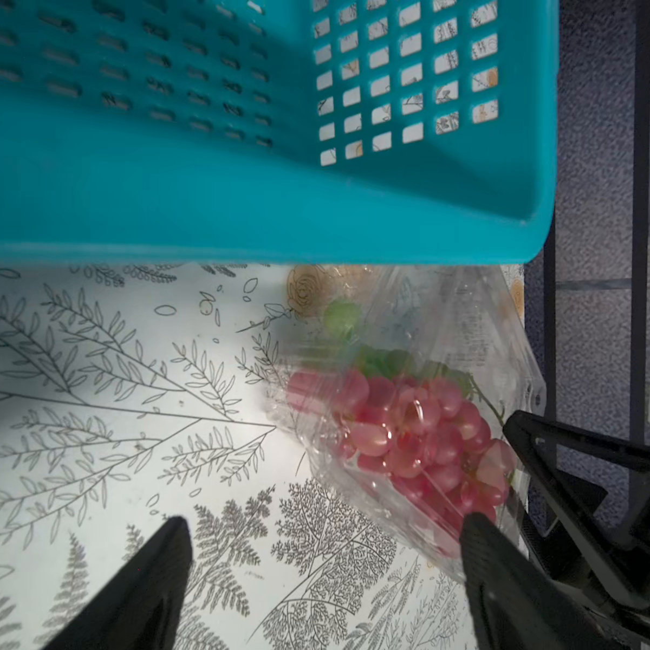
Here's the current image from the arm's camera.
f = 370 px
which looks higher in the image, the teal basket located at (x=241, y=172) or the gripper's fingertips The teal basket located at (x=241, y=172).
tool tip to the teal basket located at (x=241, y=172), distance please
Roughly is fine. Approximately 9 centimetres.
